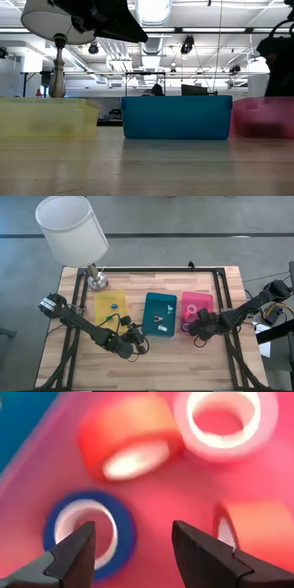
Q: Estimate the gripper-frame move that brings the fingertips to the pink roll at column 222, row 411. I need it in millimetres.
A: Right by 65 millimeters, up by 55 millimeters, forward by 77 millimeters.
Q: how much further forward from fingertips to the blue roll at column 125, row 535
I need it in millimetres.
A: 39 millimeters.
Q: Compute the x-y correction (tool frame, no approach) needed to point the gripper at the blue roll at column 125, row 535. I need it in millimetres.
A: Left by 6 millimeters, down by 24 millimeters.
